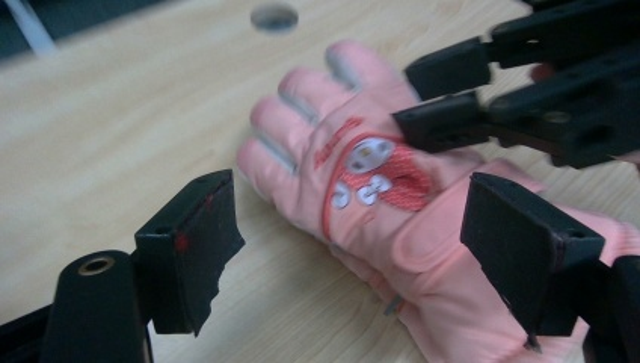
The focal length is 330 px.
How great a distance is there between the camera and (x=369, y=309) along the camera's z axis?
0.652 feet

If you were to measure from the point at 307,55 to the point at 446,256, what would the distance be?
0.24 m

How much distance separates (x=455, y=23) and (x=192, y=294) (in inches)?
14.95

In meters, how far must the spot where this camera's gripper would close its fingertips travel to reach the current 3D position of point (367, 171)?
0.05

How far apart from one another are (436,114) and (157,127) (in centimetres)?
21.3

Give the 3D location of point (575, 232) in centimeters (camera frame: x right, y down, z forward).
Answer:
(5.4, 1.1, 6.8)

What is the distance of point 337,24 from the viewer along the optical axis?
0.33 meters

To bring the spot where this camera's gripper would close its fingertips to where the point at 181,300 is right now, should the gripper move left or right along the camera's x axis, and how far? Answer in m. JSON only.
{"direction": "left", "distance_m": 0.039}

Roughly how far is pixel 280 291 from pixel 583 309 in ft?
0.52

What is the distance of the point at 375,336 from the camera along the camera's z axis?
0.627ft

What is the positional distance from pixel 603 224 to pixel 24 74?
41.2 centimetres

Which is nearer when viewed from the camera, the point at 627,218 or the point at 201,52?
the point at 627,218

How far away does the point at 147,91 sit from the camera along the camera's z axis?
274 millimetres

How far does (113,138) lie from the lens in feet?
0.82

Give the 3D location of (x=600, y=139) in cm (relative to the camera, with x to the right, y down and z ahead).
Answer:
(9.0, -1.3, 10.4)

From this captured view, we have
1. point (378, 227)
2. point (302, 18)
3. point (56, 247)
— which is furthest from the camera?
point (302, 18)

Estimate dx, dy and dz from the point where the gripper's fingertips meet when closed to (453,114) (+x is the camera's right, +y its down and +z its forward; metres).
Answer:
(0.046, -0.035, 0.021)

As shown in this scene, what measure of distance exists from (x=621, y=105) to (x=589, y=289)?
64mm

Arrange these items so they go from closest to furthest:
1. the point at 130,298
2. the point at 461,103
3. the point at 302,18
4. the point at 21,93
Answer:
the point at 130,298
the point at 461,103
the point at 21,93
the point at 302,18

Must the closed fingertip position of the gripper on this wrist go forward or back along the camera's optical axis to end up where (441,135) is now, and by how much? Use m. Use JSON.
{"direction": "forward", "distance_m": 0.028}

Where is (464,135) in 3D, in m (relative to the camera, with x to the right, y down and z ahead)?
(0.061, -0.020, 0.139)

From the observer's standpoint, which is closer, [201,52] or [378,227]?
[378,227]

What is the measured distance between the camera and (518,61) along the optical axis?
15.9 cm

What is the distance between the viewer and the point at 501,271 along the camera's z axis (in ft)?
0.28

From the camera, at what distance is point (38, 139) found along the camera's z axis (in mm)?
244

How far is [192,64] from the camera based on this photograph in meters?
0.29

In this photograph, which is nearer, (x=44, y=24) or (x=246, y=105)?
(x=246, y=105)
